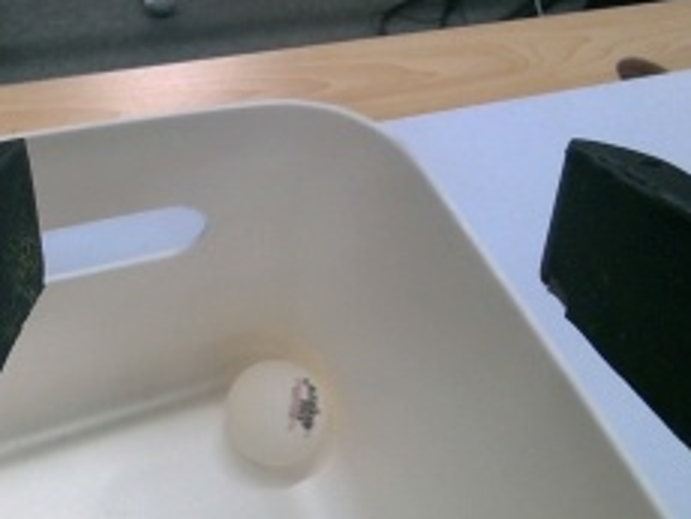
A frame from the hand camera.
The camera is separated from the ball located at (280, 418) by 266 mm.
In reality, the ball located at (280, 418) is 41 mm wide.
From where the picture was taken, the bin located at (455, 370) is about 176 mm away.
